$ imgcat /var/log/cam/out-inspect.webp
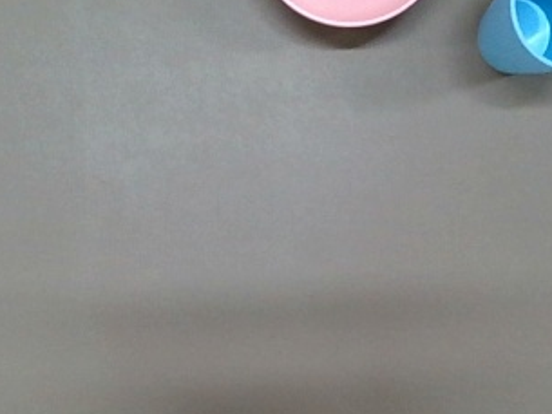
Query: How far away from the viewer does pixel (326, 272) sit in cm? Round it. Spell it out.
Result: fifty-five centimetres
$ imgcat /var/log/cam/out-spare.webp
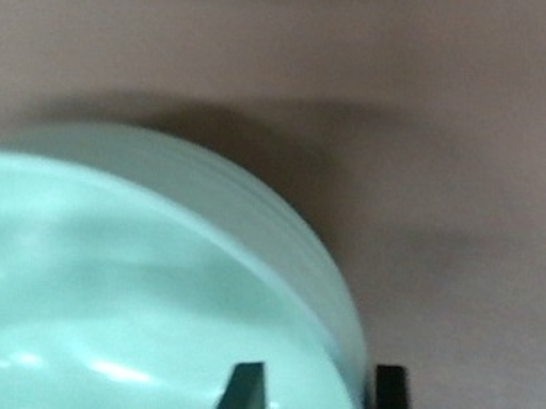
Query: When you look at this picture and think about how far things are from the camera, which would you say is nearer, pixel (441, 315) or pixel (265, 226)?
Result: pixel (265, 226)
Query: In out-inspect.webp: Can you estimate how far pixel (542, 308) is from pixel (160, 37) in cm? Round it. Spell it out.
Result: thirty-seven centimetres
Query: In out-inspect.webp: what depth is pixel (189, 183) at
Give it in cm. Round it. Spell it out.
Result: fifty-four centimetres
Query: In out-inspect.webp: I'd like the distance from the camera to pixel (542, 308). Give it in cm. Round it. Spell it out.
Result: fifty-six centimetres
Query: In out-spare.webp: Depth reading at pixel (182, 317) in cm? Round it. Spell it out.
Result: twenty-two centimetres
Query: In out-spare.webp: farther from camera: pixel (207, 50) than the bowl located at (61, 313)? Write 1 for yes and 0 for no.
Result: 0
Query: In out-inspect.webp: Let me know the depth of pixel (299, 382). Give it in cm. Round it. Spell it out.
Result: fifty-five centimetres
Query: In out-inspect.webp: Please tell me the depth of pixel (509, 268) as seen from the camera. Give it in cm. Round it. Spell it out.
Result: fifty-six centimetres
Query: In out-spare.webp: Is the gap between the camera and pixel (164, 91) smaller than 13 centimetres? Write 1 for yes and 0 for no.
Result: 0
